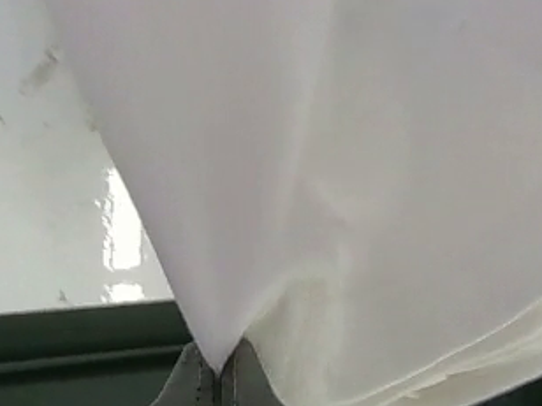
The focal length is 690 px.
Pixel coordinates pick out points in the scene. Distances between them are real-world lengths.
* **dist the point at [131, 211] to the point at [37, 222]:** 39 millimetres.
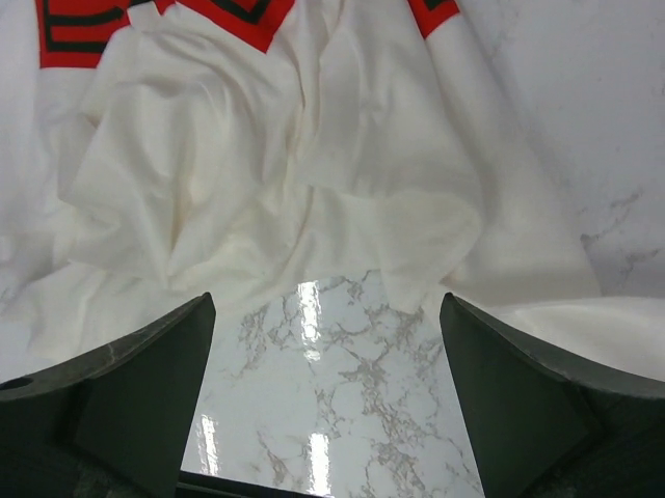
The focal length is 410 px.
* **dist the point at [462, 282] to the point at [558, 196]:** 74 millimetres.
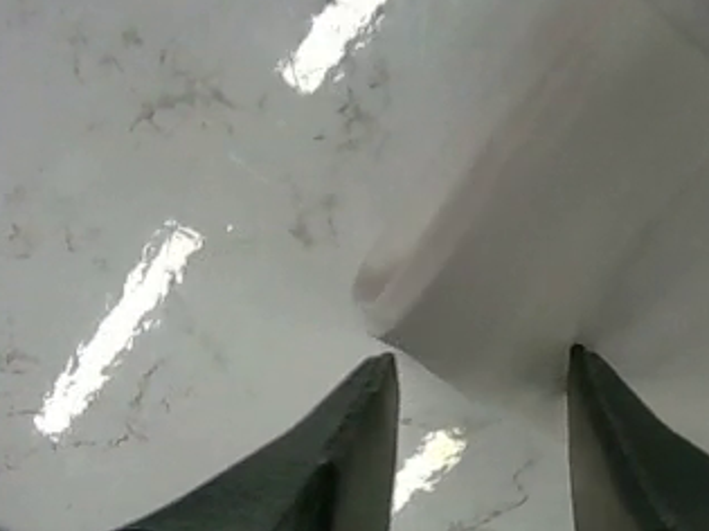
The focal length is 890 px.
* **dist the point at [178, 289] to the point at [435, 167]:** 57 millimetres.
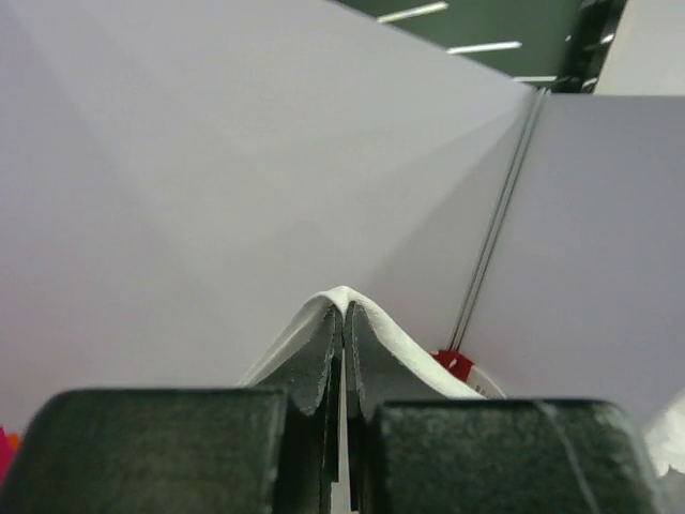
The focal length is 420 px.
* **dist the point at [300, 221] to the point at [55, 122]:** 459 millimetres.
